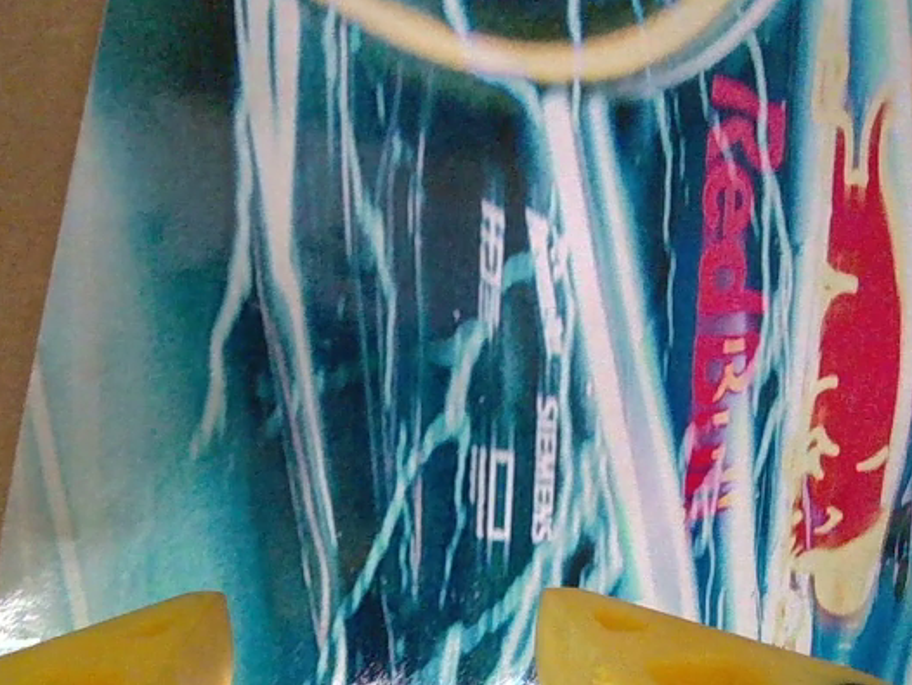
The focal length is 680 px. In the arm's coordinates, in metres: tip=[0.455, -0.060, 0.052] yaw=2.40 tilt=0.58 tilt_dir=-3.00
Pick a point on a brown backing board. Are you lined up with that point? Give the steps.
Brown backing board: at (9, 25)
Where the gripper would land: (316, 560)
Error right in the picture ~ -0.049 m
Error up in the picture ~ 0.087 m
Picture right, in the arm's axes = (cos(yaw), sin(yaw)) = (cos(2.40), sin(2.40)) = (-0.737, 0.675)
Picture up, in the arm's axes = (-sin(yaw), cos(yaw)) = (-0.675, -0.737)
Move = error right * picture right + error up * picture up = -0.049 * (-0.737, 0.675) + 0.087 * (-0.675, -0.737) = (-0.023, -0.097) m
Goal = tip + move = (0.455, -0.060) + (-0.023, -0.097) = (0.432, -0.157) m
Distance to move = sqrt((-0.023)**2 + (-0.097)**2) = 0.100 m
Lined up (within 0.02 m)? 0.100 >= 0.02, so no
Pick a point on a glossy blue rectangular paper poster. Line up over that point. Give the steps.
Glossy blue rectangular paper poster: at (488, 281)
Where the gripper would land: (316, 560)
Error right in the picture ~ 0.035 m
Error up in the picture ~ 0.051 m
Picture right, in the arm's axes = (cos(yaw), sin(yaw)) = (cos(2.40), sin(2.40)) = (-0.737, 0.675)
Picture up, in the arm's axes = (-sin(yaw), cos(yaw)) = (-0.675, -0.737)
Move = error right * picture right + error up * picture up = 0.035 * (-0.737, 0.675) + 0.051 * (-0.675, -0.737) = (-0.060, -0.014) m
Goal = tip + move = (0.455, -0.060) + (-0.060, -0.014) = (0.395, -0.074) m
Distance to move = sqrt((-0.060)**2 + (-0.014)**2) = 0.062 m
Lined up already (within 0.02 m)? 0.062 >= 0.02, so no
